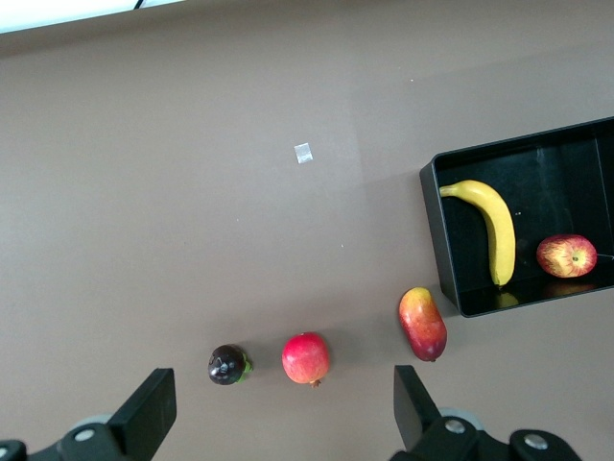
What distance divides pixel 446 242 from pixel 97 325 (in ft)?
1.96

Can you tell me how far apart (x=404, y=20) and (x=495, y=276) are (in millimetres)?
443

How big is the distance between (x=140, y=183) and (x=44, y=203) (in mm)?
172

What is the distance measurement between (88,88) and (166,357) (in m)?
0.48

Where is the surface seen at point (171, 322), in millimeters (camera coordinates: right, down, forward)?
(-240, 152, 642)

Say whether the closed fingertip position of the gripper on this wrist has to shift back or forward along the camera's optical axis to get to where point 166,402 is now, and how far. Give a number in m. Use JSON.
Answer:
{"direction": "back", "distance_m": 0.023}

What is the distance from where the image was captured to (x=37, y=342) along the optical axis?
64.8 centimetres

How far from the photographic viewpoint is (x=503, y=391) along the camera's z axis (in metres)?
0.64

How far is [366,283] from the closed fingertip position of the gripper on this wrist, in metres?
0.48

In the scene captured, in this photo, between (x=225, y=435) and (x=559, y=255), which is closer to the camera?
(x=559, y=255)

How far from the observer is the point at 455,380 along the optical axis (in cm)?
63.9

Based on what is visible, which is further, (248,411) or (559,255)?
(248,411)

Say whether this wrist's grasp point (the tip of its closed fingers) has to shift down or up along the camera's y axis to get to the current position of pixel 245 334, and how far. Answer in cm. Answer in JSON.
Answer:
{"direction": "down", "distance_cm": 11.0}

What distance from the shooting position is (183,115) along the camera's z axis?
621mm

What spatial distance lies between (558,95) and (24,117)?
35.29 inches

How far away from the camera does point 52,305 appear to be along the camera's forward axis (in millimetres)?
644

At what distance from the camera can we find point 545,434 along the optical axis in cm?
9.7

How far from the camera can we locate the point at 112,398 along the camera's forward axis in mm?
652

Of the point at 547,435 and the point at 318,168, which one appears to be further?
the point at 318,168

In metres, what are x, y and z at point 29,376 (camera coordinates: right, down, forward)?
(-0.496, 0.250, 0.652)

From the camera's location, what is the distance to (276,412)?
648 mm

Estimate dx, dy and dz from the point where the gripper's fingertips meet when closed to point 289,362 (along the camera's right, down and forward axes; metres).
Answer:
(-0.022, 0.138, 0.418)

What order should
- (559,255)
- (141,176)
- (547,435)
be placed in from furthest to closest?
(141,176) > (559,255) > (547,435)

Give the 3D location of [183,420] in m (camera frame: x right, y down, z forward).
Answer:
(-0.223, 0.328, 0.652)

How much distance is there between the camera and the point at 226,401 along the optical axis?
0.65 metres

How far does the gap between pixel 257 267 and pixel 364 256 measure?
18.1cm

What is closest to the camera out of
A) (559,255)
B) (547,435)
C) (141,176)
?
(547,435)
